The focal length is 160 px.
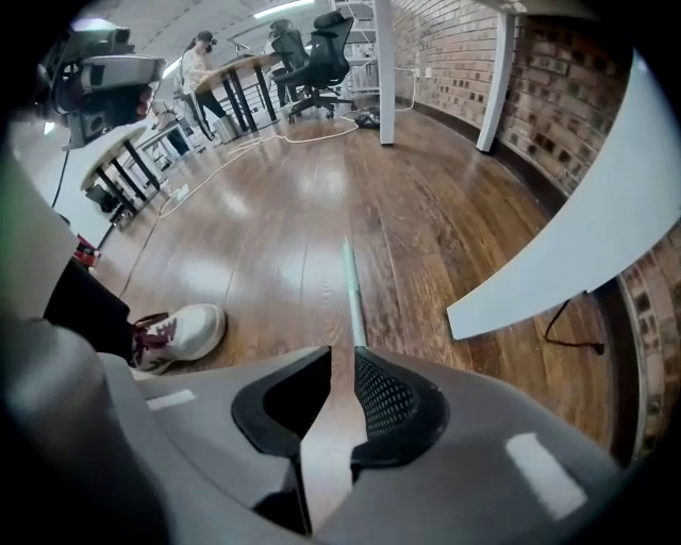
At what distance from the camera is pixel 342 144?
635 mm

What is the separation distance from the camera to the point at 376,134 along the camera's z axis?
2.227ft

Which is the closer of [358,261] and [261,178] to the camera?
[358,261]

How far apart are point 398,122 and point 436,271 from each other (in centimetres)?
111.3

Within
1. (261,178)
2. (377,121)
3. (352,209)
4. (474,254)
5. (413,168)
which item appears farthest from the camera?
(377,121)

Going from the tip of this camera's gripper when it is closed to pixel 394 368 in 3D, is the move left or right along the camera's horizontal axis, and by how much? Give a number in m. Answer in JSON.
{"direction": "right", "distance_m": 0.034}

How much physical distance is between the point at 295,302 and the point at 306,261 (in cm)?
8.6

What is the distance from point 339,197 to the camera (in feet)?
1.341

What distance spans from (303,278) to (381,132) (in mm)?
682

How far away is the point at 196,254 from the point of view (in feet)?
1.231

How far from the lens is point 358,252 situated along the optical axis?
0.309 meters

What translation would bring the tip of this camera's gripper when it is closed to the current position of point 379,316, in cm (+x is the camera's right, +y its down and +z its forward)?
(6.5, 2.3, 13.5)

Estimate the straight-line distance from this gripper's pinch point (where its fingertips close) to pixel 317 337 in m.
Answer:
0.143

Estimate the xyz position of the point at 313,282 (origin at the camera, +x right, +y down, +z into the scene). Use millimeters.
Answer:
(-52, 27, 287)

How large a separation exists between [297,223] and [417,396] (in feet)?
1.274

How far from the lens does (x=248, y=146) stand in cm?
91.5

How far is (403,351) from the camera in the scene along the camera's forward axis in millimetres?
210

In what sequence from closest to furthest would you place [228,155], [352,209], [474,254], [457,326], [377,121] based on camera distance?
[457,326], [474,254], [352,209], [377,121], [228,155]

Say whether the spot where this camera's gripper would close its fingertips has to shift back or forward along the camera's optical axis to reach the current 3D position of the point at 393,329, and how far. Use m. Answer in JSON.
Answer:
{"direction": "forward", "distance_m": 0.122}

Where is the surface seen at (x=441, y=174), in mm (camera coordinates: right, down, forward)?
(325, -308, 436)

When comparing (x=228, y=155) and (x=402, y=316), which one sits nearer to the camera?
(x=402, y=316)

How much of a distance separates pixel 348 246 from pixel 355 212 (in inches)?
4.11

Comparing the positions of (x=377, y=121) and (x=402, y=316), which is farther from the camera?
(x=377, y=121)

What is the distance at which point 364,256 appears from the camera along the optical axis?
0.995ft

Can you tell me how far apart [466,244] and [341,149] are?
2.007ft

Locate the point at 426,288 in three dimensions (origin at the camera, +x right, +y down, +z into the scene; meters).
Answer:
(0.143, 0.036, 0.254)

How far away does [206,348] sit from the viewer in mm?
221
